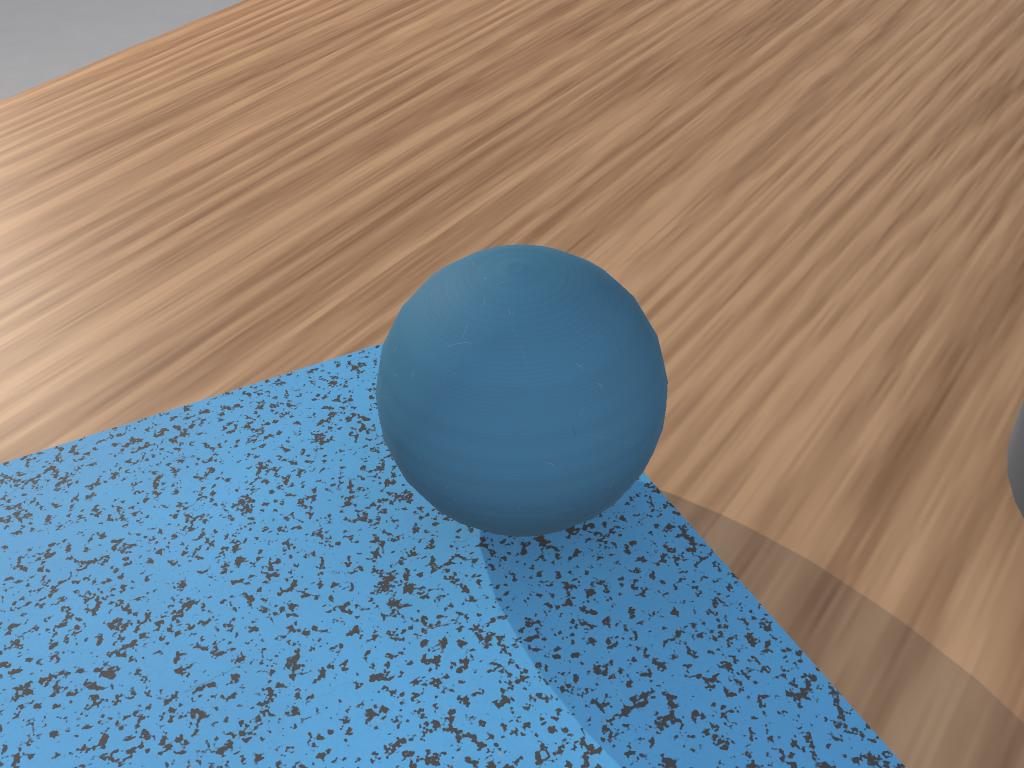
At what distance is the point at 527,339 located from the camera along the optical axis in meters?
0.182

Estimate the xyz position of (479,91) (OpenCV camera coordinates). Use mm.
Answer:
(-12, -109, 394)

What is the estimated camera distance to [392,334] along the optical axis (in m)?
0.198

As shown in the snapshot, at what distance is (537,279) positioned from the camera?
0.189 metres

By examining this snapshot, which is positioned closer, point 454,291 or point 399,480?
point 454,291

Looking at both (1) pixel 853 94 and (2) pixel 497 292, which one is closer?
(2) pixel 497 292

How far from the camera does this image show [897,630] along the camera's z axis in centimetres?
19.5

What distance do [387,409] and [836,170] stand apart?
0.658 feet

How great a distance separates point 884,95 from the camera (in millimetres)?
377

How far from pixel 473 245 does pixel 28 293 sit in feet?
0.413

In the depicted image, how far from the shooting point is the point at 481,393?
7.13 inches

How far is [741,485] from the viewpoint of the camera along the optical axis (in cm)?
22.7

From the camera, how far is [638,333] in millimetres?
193

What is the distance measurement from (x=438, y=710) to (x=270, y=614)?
4.0cm

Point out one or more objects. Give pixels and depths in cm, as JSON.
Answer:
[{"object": "ball", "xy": [521, 390], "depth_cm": 18.0}]

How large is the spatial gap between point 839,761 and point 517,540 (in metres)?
0.074

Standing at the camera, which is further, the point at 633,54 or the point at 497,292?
the point at 633,54

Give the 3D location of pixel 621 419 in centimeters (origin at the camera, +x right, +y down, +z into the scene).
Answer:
(1.9, 0.6, 18.7)
